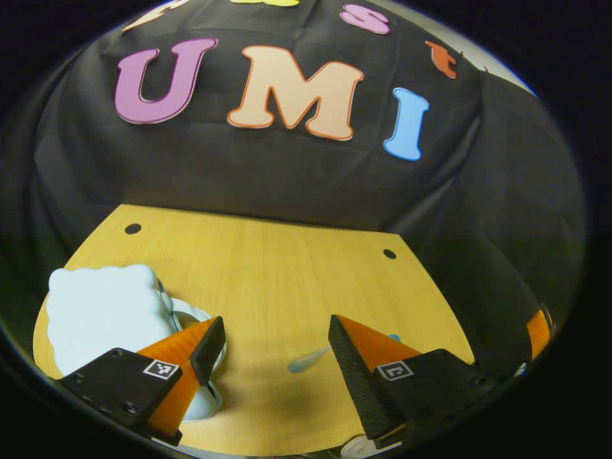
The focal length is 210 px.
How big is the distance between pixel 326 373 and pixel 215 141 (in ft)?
2.274

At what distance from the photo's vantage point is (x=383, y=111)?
19.75 inches

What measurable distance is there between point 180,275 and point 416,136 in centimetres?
86.2

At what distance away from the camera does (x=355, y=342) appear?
109mm

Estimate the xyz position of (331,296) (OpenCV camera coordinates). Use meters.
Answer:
(0.071, 0.201, 0.522)

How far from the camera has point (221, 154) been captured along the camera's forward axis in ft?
1.662

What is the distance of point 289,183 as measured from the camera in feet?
1.999

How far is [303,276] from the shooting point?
55.7 cm

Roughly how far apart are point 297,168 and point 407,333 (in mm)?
621

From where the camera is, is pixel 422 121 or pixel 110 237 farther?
pixel 422 121

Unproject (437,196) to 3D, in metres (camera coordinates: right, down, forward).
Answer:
(0.551, -0.156, 0.721)

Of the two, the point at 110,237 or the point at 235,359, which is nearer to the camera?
the point at 235,359

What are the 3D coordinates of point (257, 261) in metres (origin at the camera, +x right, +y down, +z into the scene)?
(-0.135, 0.102, 0.558)

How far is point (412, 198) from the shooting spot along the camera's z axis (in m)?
0.709

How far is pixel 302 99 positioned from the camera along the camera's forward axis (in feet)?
1.445

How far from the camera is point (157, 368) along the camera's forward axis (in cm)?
5.3

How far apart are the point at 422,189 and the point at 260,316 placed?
73.4 cm

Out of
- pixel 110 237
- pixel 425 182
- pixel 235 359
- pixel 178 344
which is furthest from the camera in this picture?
pixel 425 182

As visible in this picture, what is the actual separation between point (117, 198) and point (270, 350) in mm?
774

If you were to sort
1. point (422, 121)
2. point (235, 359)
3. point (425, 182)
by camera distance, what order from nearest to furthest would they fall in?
point (235, 359), point (422, 121), point (425, 182)

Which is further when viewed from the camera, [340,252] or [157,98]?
[340,252]

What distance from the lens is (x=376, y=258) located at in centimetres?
71.5

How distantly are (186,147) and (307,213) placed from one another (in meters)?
0.451
